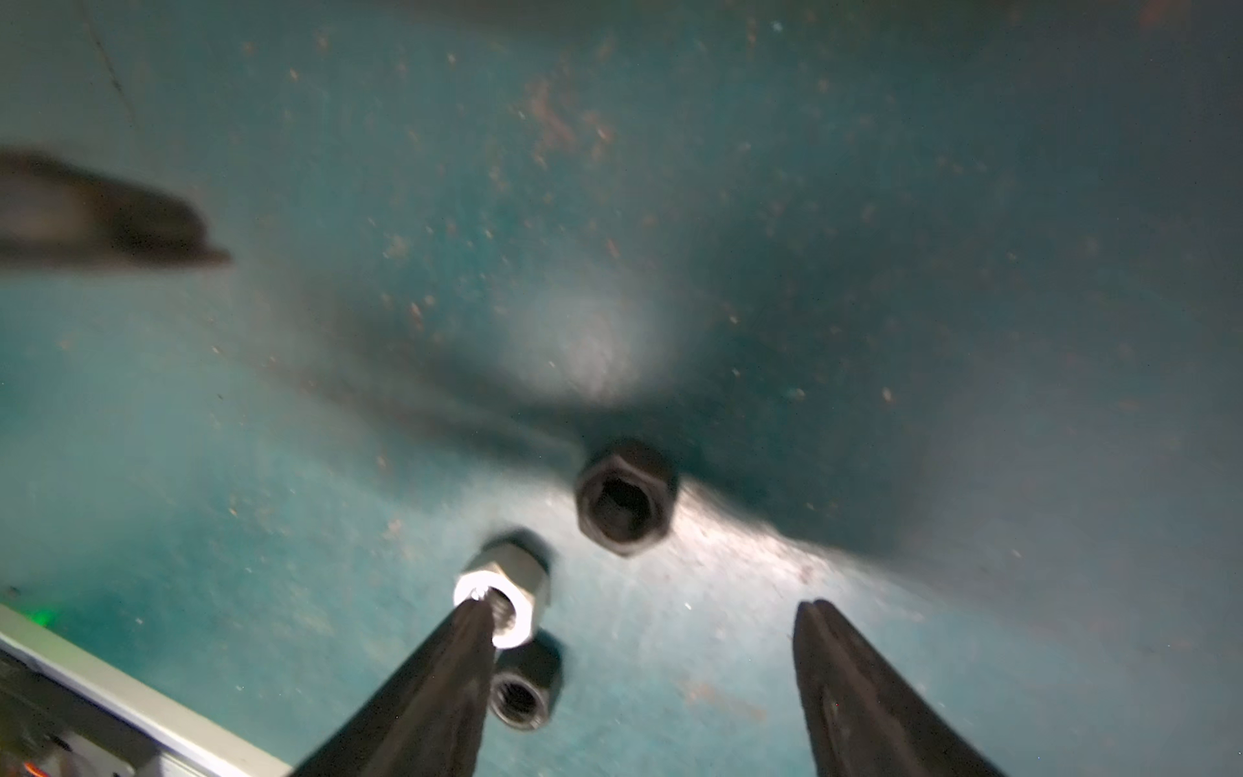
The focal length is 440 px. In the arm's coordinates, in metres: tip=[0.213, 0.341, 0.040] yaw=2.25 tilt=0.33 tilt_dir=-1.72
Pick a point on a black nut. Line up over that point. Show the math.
Black nut: pixel (628, 484)
Spot straight below the gripper: (660, 552)
Gap right in the picture ≈ -0.007 m
Gap up in the picture ≈ 0.021 m
Picture right, in the arm's axes = (cos(yaw), sin(yaw)) = (cos(2.25), sin(2.25)) = (-0.628, 0.778)
Picture up, in the arm's axes = (-sin(yaw), cos(yaw)) = (-0.778, -0.628)
Move = gap right × picture right + gap up × picture up = -0.007 × (-0.628, 0.778) + 0.021 × (-0.778, -0.628) = (-0.012, -0.019) m
New position = tip + move = (0.213, 0.341) + (-0.012, -0.019) = (0.201, 0.322) m
Length of the move = √((-0.012)² + (-0.019)²) = 0.022 m
Lined up already (within 0.02 m)? 0.022 ≥ 0.02, so no
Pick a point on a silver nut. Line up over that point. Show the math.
Silver nut: pixel (507, 578)
Spot straight below the gripper: (660, 552)
Gap right in the picture ≈ -0.042 m
Gap up in the picture ≈ -0.009 m
Picture right, in the arm's axes = (cos(yaw), sin(yaw)) = (cos(2.25), sin(2.25)) = (-0.628, 0.778)
Picture up, in the arm's axes = (-sin(yaw), cos(yaw)) = (-0.778, -0.628)
Move = gap right × picture right + gap up × picture up = -0.042 × (-0.628, 0.778) + (-0.009) × (-0.778, -0.628) = (0.033, -0.027) m
New position = tip + move = (0.213, 0.341) + (0.033, -0.027) = (0.246, 0.314) m
Length of the move = √(0.033² + (-0.027)²) = 0.043 m
Lined up already (within 0.02 m)? 0.043 ≥ 0.02, so no
